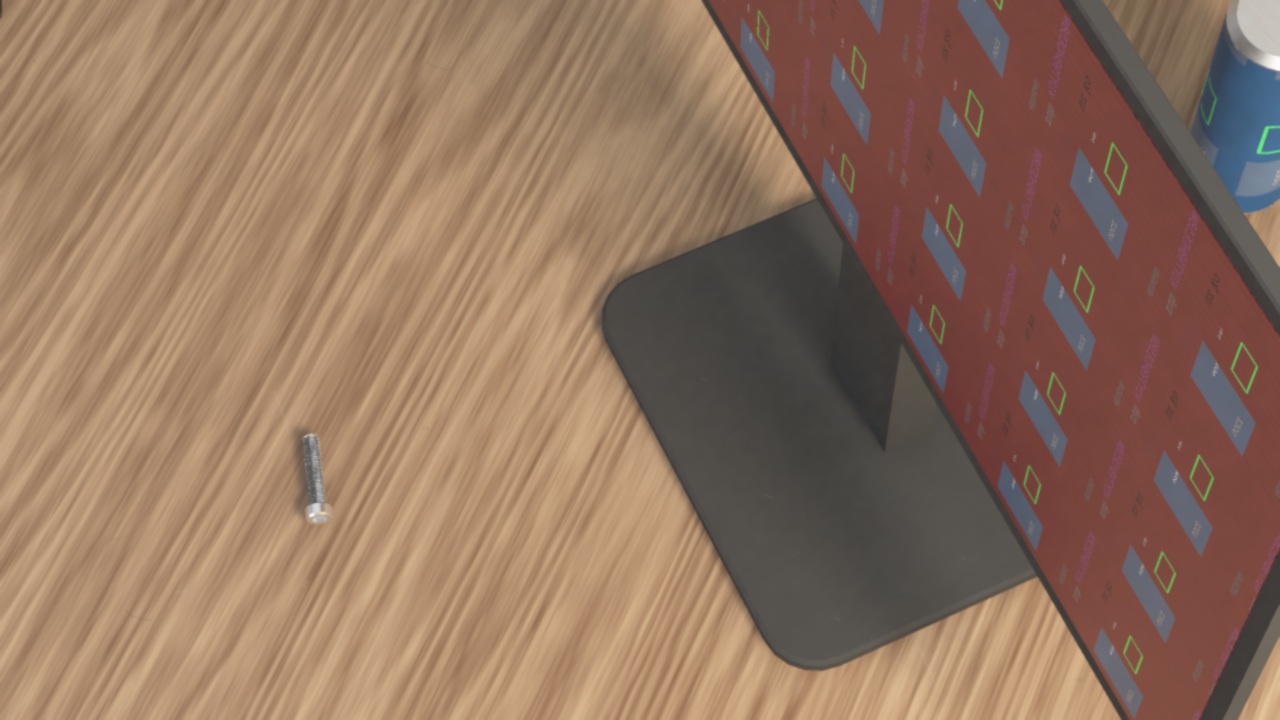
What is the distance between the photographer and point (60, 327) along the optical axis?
1366 mm

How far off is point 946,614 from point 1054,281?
335mm

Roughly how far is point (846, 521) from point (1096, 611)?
23.5 centimetres

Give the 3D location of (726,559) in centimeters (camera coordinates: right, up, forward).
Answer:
(3.9, -9.1, 129.6)

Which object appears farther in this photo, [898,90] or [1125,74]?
[898,90]

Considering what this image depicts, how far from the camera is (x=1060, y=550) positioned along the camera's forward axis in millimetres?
1095

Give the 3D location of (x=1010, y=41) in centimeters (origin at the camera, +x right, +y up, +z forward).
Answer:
(12.1, 10.4, 93.0)

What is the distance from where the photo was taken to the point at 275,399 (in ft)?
4.417

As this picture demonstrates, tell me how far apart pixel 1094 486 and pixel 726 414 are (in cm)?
32.7

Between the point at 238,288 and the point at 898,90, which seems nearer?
the point at 898,90

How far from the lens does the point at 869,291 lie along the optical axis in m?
1.236

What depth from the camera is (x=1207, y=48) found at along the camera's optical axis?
1.433 m

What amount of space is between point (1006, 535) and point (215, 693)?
14.41 inches

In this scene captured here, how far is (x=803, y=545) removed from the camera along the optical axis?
129.8 cm

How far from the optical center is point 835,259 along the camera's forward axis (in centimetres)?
136.7

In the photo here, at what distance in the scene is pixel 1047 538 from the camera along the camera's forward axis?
1.104 m

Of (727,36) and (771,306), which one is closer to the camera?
(727,36)
